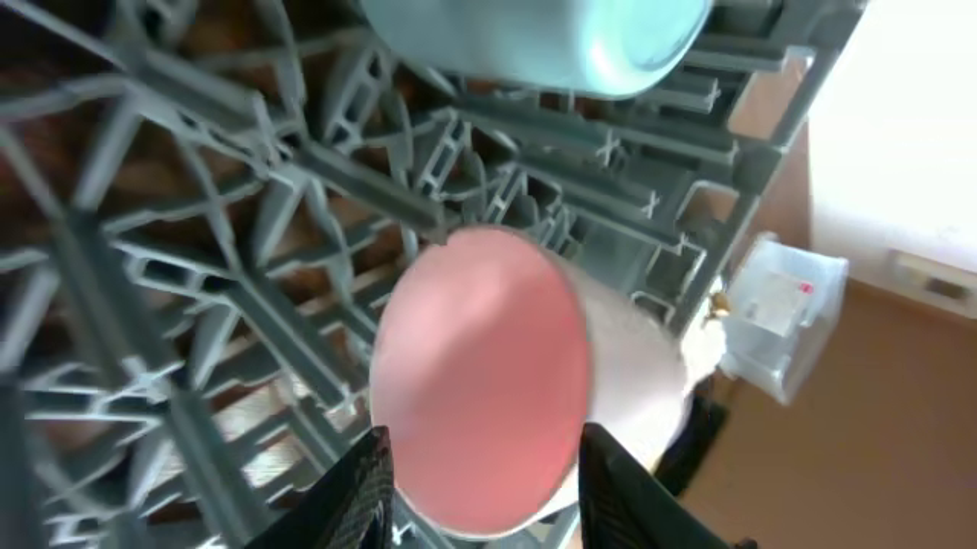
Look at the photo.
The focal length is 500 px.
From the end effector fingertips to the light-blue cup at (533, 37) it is 9.4 cm.
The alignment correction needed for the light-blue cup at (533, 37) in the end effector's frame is 1.1 cm to the right and 7.1 cm up.
